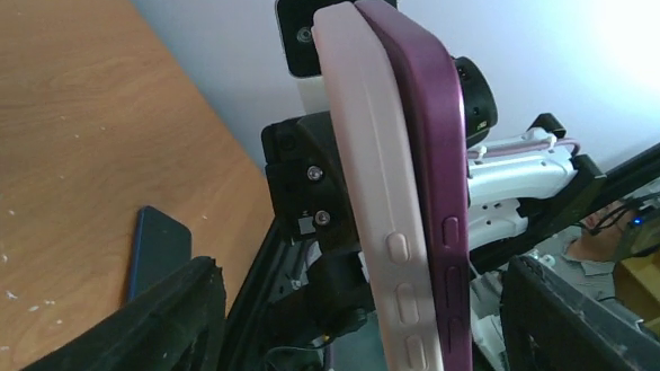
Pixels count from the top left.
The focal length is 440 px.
What's the offset between my fingertips and the purple-edged phone, per axis of my own frame?
right: 11 mm, up: 47 mm and forward: 5 mm
